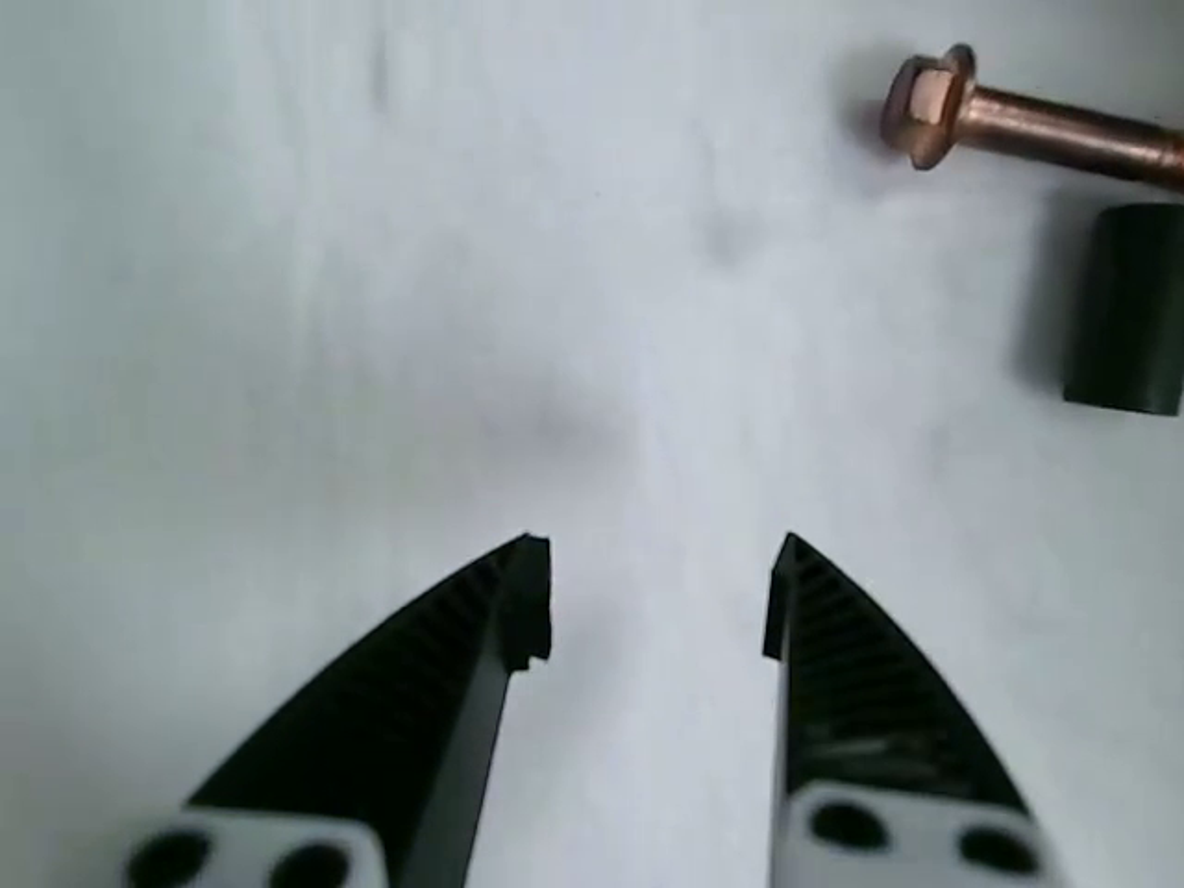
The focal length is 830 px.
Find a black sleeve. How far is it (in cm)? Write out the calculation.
Position in the image: (1125, 309)
Edges: (1122, 206), (1122, 409)
Size in pixels = 409 − 206 = 203 px
Real size ≈ 3.5 cm
Depth = focal length × real size ÷ size in pixels = 830 × 3.5 ÷ 203 = 14.3 cm
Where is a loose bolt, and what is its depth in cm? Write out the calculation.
Position in the image: (1038, 126)
Edges: (885, 102), (1167, 128)
Size in pixels = √((1167 − 885)² + (128 − 102)²) = 283 px
Real size ≈ 5.0 cm
Depth = focal length × real size ÷ size in pixels = 830 × 5.0 ÷ 283 = 14.7 cm
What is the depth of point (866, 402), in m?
0.161
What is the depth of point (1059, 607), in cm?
16.2
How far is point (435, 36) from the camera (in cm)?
16.1
